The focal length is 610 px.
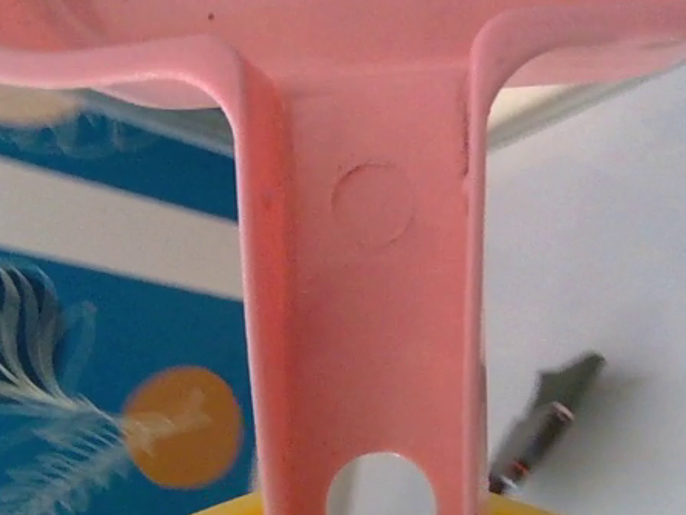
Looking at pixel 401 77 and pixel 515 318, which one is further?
pixel 515 318

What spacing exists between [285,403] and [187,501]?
32.20 inches

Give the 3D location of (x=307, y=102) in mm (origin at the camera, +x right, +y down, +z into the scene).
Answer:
(-4, -18, 71)

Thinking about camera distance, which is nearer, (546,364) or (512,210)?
(546,364)

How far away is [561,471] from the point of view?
52.3 cm

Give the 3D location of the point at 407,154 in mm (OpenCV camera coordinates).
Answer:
(7, -11, 69)

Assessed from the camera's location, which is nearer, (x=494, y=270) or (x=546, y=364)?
(x=546, y=364)

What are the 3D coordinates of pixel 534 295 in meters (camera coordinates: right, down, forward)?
(0.198, 0.039, 0.617)

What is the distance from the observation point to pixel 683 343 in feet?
1.478

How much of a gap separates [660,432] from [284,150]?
1.563ft

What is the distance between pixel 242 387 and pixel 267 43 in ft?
2.620

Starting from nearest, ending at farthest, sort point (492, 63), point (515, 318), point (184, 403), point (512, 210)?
1. point (492, 63)
2. point (515, 318)
3. point (512, 210)
4. point (184, 403)

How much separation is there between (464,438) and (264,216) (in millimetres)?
34

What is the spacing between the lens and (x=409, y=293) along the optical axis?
7.0 cm

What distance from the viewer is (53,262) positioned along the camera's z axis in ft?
2.550

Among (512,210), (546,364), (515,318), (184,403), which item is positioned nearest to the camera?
(546,364)

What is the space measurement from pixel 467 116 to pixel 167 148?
2.792ft

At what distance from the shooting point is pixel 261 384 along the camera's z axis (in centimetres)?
6.6

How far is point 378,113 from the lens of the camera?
0.069 meters

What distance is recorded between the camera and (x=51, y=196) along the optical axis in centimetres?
79.0

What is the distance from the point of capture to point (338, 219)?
71mm

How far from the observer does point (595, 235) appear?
0.562 metres

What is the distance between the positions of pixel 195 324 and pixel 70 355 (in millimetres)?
160
